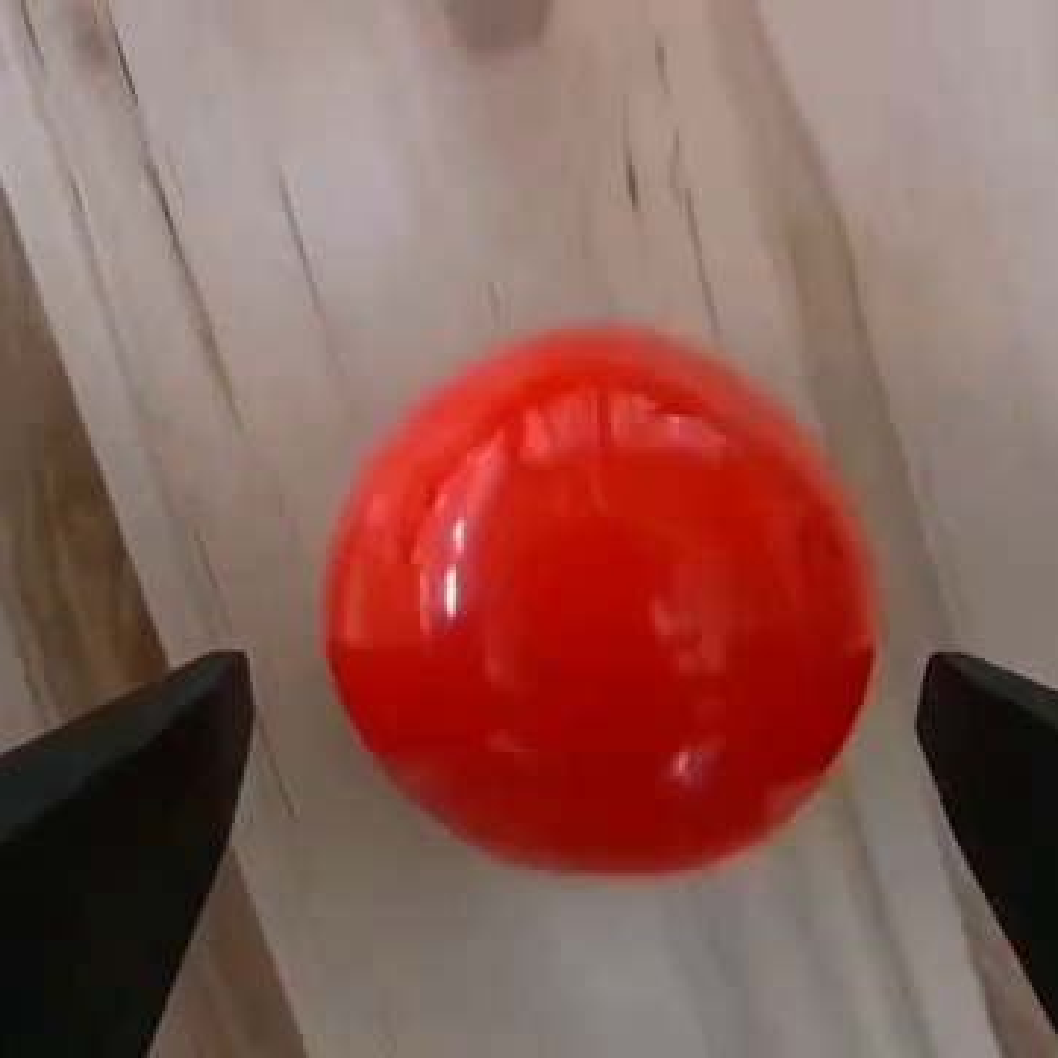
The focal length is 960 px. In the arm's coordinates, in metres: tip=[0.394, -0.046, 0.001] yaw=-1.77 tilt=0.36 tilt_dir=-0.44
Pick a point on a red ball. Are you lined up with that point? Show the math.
Red ball: at (603, 618)
Where the gripper would land: (608, 703)
Offset right in the picture ≈ -0.004 m
Offset up in the picture ≈ 0.011 m
Picture right, in the arm's axes = (cos(yaw), sin(yaw)) = (cos(-1.77), sin(-1.77)) = (-0.198, -0.980)
Picture up, in the arm's axes = (-sin(yaw), cos(yaw)) = (0.980, -0.198)
Move = offset right × picture right + offset up × picture up = -0.004 × (-0.198, -0.980) + 0.011 × (0.980, -0.198) = (0.012, 0.002) m
Goal = tip + move = (0.394, -0.046) + (0.012, 0.002) = (0.406, -0.044) m
Length of the move = √(0.012² + 0.002²) = 0.012 m
Lined up (within 0.02 m)? 0.012 < 0.02, so yes
